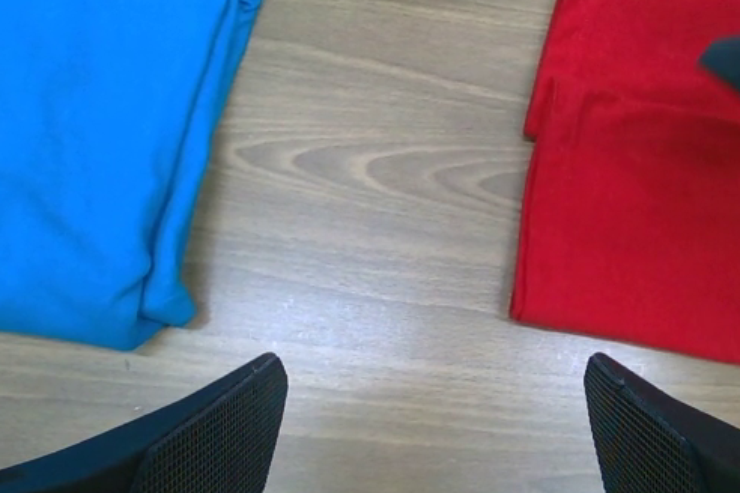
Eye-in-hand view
With respect to the gripper, is the cloth at 110,39 located on the left or on the right?
left
How far ahead, along the approach direction, is the cloth at 110,39 from the gripper fingers, in m? Roughly is fine.
0.17
